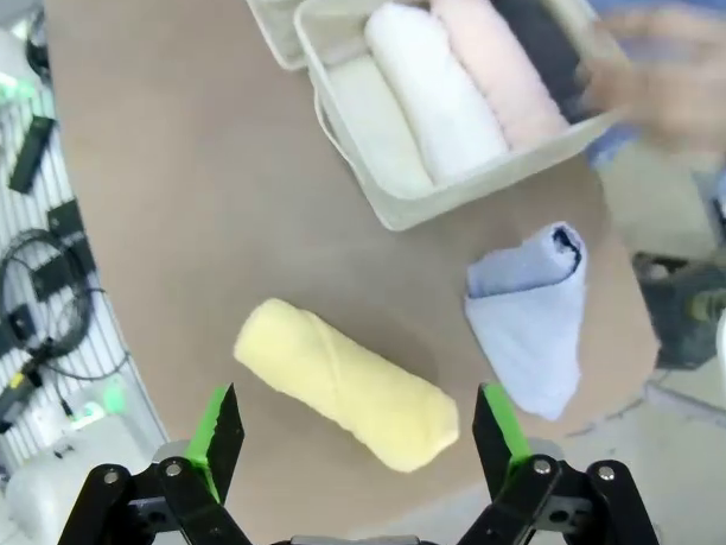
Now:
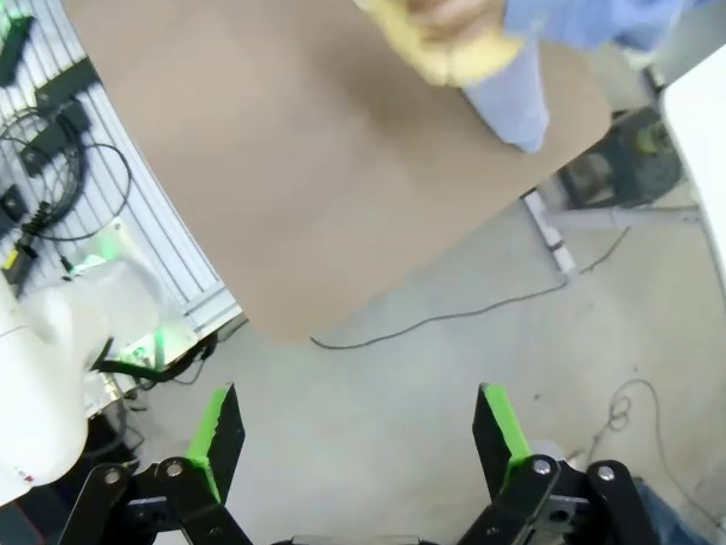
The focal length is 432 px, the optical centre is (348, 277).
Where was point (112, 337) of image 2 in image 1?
hidden
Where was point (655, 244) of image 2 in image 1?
[692, 390]
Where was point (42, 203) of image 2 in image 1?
[47, 336]
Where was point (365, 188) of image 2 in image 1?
[353, 440]
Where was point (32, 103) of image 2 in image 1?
[45, 225]
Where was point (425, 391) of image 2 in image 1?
[427, 517]
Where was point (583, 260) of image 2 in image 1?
[614, 406]
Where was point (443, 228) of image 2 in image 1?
[429, 486]
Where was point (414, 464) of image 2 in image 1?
out of view
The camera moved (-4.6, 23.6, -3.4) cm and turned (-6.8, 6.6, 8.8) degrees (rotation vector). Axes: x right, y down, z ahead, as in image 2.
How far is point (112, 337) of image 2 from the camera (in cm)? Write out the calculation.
Match in image 1: hidden, so can't triangulate
Depth by eye ≈ 49.1 cm
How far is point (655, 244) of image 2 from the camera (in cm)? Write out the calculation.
Match in image 1: (692, 390)
Lens distortion: too large to triangulate
Depth by eye ≈ 157.6 cm
